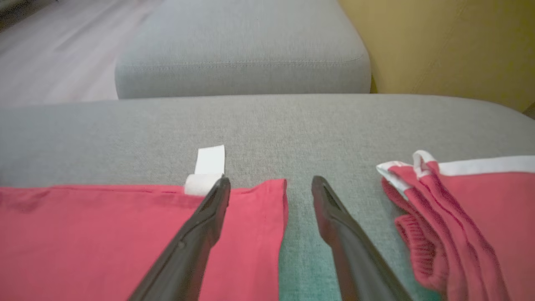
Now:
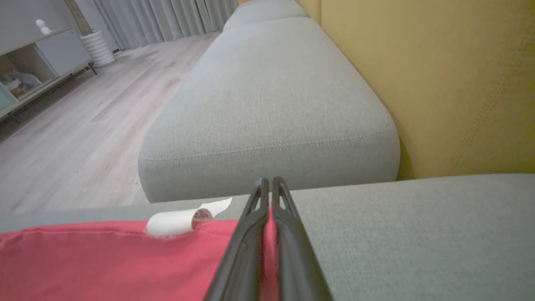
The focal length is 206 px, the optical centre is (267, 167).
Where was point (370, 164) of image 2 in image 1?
[342, 91]
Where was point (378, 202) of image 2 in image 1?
[342, 98]
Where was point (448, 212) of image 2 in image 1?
[397, 107]
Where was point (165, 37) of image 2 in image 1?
out of view
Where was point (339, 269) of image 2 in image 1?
[303, 130]
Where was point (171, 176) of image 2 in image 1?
[151, 85]
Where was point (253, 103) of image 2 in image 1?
[237, 20]
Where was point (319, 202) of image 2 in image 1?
[292, 97]
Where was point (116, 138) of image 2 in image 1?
[84, 69]
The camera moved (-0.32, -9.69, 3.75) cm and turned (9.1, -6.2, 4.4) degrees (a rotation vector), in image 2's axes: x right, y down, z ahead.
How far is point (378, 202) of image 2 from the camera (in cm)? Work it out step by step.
Same point in image 1: (342, 98)
Lens distortion: small
Without the rotation = (342, 98) rotated by (-9.1, 6.2, -4.4) degrees = (360, 124)
Parallax in y = 124 - 202 = -78 px
Pixels from centre = 124 - 167 = -43 px
Depth = (focal length * move down - pixels from centre * move ahead) / parallax = (206 * (-9.69) - (-43) * 3.75) / (-78) = (-1996.14 - (-161.25)) / (-78) = -1834.89 / (-78) = 23.5 cm
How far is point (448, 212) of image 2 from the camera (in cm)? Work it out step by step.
Same point in image 1: (397, 107)
Lens distortion: small
Without the rotation = (397, 107) rotated by (-9.1, 6.2, -4.4) degrees = (421, 127)
Parallax in y = 127 - 212 = -85 px
Pixels from centre = 127 - 167 = -40 px
Depth = (focal length * move down - pixels from centre * move ahead) / parallax = (206 * (-9.69) - (-40) * 3.75) / (-85) = (-1996.14 - (-150)) / (-85) = -1846.14 / (-85) = 21.7 cm
